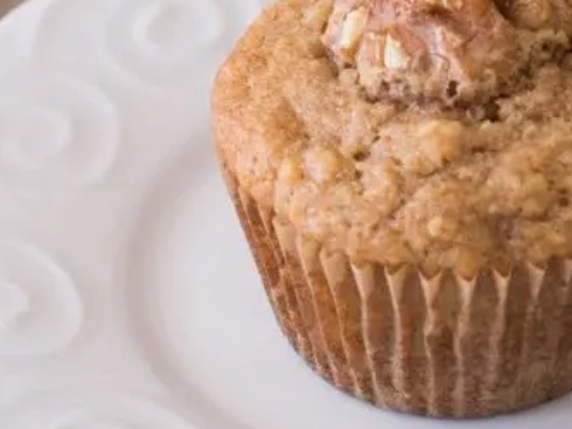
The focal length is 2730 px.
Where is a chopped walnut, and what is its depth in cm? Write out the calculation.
Pixel: (447, 19)
Opposite edges: (326, 30), (571, 9)
Apparent size = sqrt((571 - 326)**2 + (30 - 9)**2) = 246 px
Actual size ~ 3.6 cm
Distance from the camera = focal length * actual size / apparent size = 2730 * 3.6 / 246 = 40.0 cm
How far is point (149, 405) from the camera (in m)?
0.400
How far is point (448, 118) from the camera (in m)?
0.398
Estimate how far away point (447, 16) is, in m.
0.400
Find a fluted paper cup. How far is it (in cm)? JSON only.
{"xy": [459, 316], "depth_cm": 39.7}
